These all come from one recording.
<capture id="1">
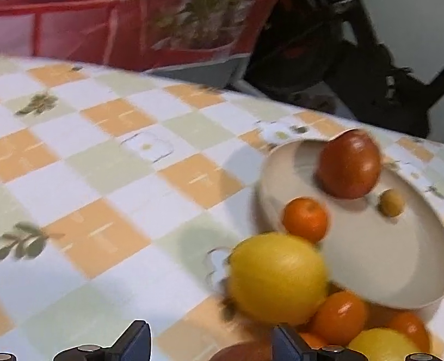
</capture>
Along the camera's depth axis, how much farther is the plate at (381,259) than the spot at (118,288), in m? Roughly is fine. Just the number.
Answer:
0.09
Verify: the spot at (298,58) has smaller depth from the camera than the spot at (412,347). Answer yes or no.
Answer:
no
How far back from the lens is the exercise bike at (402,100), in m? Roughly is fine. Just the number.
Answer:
1.19
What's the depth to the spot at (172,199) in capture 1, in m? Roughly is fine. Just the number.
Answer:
0.32
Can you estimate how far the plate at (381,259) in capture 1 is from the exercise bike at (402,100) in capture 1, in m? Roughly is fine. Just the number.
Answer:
1.02
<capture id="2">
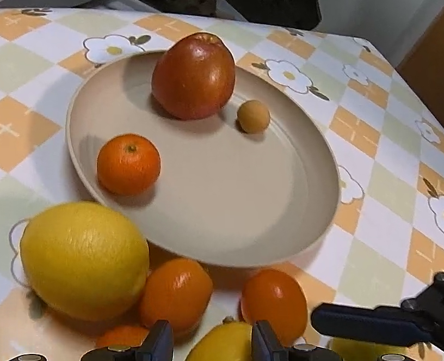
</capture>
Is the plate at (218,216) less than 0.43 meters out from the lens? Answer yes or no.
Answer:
yes
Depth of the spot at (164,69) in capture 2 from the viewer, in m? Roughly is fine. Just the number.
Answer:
0.28
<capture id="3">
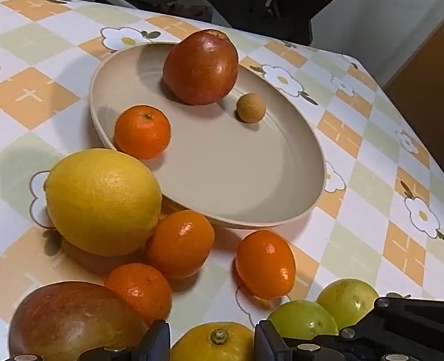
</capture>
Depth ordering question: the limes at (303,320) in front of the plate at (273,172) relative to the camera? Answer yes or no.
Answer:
yes
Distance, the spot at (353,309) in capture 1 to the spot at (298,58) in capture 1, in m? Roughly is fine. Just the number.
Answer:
1.26
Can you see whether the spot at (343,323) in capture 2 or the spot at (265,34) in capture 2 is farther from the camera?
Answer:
spot at (265,34) in capture 2
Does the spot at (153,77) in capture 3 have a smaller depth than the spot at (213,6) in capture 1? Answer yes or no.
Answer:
yes
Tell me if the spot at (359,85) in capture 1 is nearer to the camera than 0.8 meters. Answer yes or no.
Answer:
no
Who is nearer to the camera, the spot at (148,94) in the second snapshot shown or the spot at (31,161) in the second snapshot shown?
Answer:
spot at (31,161) in the second snapshot shown
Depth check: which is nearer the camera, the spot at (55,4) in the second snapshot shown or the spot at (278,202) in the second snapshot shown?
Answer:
spot at (278,202) in the second snapshot shown
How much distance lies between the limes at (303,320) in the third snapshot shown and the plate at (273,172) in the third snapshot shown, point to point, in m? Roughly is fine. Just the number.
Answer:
0.15
